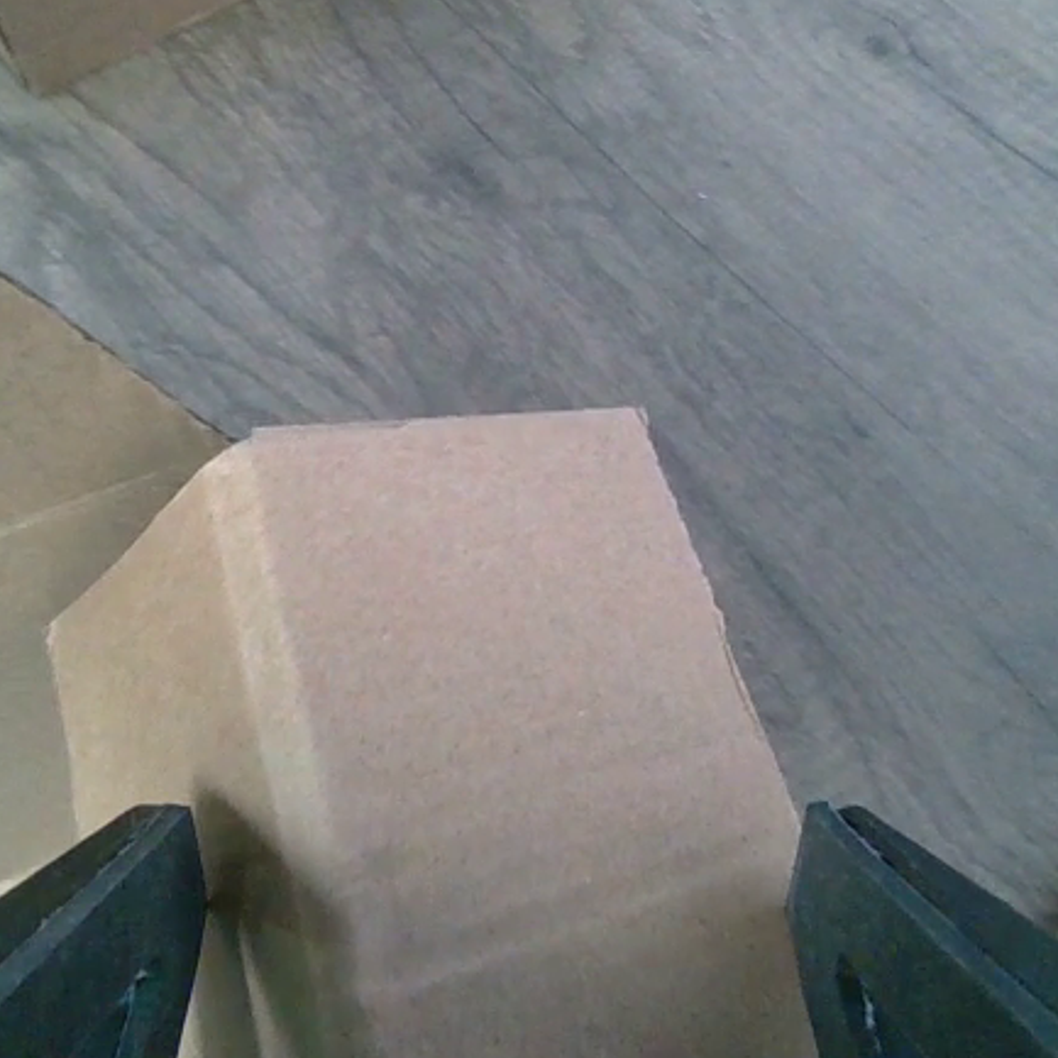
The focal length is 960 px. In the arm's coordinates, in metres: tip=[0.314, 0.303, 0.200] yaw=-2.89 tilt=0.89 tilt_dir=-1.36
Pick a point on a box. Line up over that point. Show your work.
Box: at (64, 3)
Where the gripper would land: (497, 862)
Gap right in the image: about -0.158 m
Gap up in the image: about 0.322 m
Image right, in the arm's axes = (cos(yaw), sin(yaw)) = (cos(-2.89), sin(-2.89)) = (-0.969, -0.249)
Image up, in the arm's axes = (-sin(yaw), cos(yaw)) = (0.249, -0.969)
Move = gap right * image right + gap up * image up = -0.158 * (-0.969, -0.249) + 0.322 * (0.249, -0.969) = (0.233, -0.273) m
Goal = tip + move = (0.314, 0.303) + (0.233, -0.273) = (0.547, 0.030) m
Distance to move = sqrt(0.233^2 + (-0.273)^2) = 0.359 m
Lined up already (within 0.02 m)? 0.359 >= 0.02, so no
